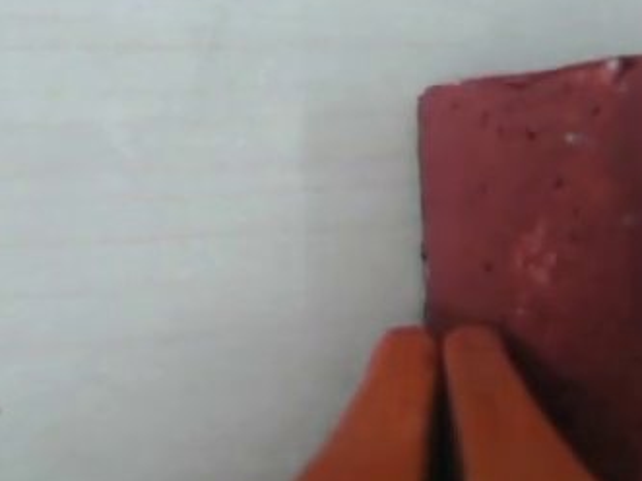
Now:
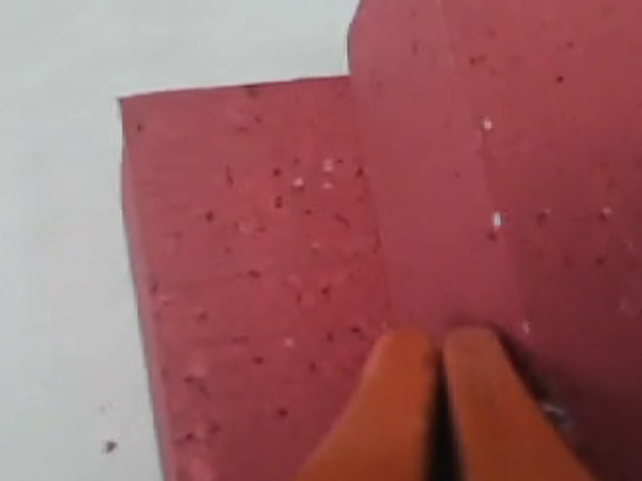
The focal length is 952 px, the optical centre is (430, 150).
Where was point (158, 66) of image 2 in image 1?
out of view
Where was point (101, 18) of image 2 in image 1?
out of view
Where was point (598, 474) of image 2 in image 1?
on the gripper
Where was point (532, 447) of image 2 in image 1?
on the gripper
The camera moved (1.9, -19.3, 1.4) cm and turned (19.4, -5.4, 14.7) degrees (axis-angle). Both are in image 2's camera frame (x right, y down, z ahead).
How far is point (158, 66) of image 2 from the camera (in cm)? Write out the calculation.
Match in image 1: out of view, so can't triangulate
Depth by eye ≈ 22.2 cm
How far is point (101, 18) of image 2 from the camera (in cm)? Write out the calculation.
Match in image 1: out of view, so can't triangulate
Depth by eye ≈ 22.4 cm
